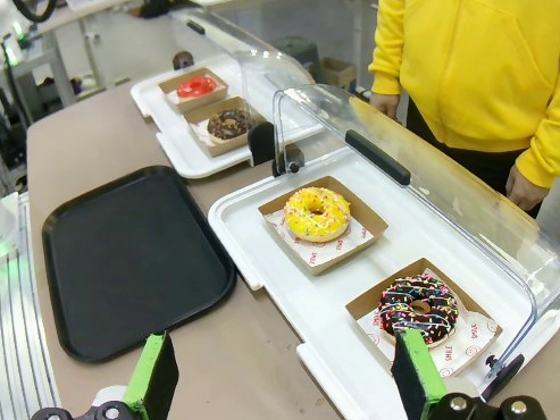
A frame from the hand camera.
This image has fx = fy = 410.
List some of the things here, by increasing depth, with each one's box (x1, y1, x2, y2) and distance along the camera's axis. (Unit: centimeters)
1. chocolate sprinkle donut: [378, 274, 459, 345], 45.0 cm
2. brown cardboard tray: [345, 258, 503, 375], 47.7 cm
3. black tray: [42, 167, 236, 362], 57.4 cm
4. yellow donut: [284, 187, 350, 242], 58.1 cm
5. clear plastic cover: [232, 48, 315, 101], 62.7 cm
6. white tray: [131, 54, 321, 178], 76.0 cm
7. brown donut: [207, 109, 250, 141], 76.8 cm
8. brown cardboard tray: [183, 96, 260, 157], 82.8 cm
9. red donut: [177, 76, 217, 98], 87.4 cm
10. brown cardboard tray: [158, 68, 228, 114], 93.7 cm
11. brown donut: [173, 51, 194, 70], 97.2 cm

